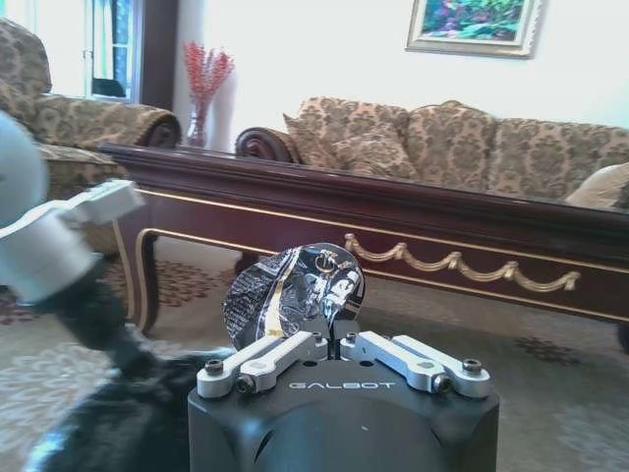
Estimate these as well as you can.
Input: Where along the depth axis is point 116,125, counting from the camera?
[A] 161 cm
[B] 323 cm
Output: [A] 161 cm
Input: What's the camera depth reading for point 541,26?
[A] 375 cm
[B] 242 cm
Output: [B] 242 cm
Input: 100 cm: is point 406,159 farther than that from the camera?
[A] Yes
[B] No
Output: [A] Yes
Input: What is the distance between the camera and point 339,109?
[A] 135 cm
[B] 254 cm
Output: [B] 254 cm
